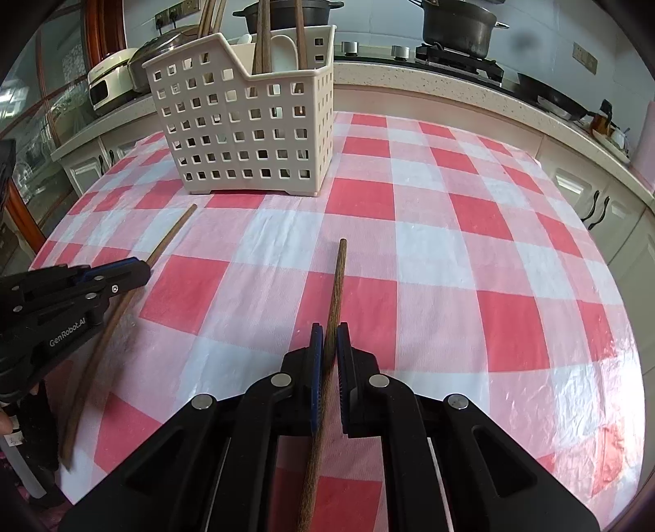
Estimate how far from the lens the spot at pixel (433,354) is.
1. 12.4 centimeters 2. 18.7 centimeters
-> 1
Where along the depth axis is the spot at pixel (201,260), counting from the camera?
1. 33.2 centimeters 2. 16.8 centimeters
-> 2
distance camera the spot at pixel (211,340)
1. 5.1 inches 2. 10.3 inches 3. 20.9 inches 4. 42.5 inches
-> 1
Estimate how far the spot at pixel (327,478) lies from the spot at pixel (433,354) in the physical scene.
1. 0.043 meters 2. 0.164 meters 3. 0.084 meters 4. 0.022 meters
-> 3
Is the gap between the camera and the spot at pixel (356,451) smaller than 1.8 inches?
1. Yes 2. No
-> 2
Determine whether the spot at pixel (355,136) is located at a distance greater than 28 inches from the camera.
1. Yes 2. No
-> 2
